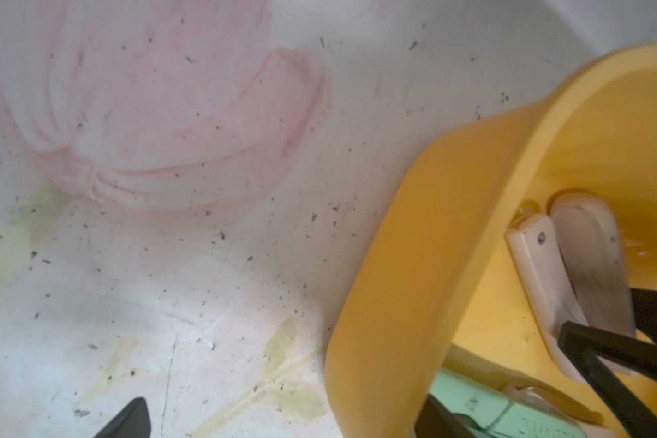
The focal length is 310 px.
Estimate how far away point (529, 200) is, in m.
0.149
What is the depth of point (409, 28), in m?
0.128
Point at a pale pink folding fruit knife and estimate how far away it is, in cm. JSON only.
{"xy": [541, 285], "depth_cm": 14.8}
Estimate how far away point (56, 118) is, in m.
0.102
